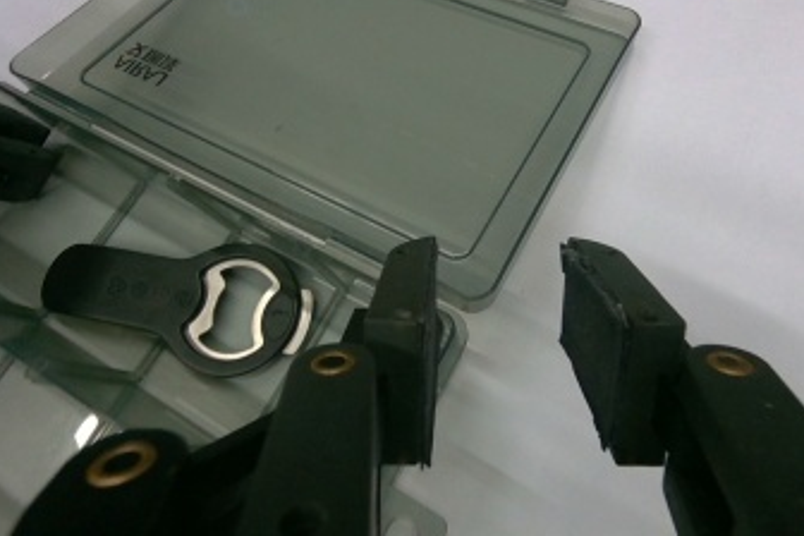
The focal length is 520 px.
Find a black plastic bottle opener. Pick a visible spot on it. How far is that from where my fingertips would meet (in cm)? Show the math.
Where the fingertips would meet: at (499, 288), depth ≈ 11.2 cm
Black plastic bottle opener: at (154, 293), depth ≈ 17.5 cm
Ahead = object depth − fingertip depth = 17.5 − 11.2 = 6.3 cm
Right of the fingertips ≈ -11.2 cm
Down from the fingertips ≈ 0.6 cm
Straight-line distance = √(ahead² + right² + down²) = √(6.3² + (-11.2)² + 0.6²) = 12.9 cm
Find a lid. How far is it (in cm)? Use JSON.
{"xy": [364, 94], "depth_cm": 21.0}
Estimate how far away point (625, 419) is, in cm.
7.8
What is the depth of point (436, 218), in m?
0.19
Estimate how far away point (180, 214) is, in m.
0.20
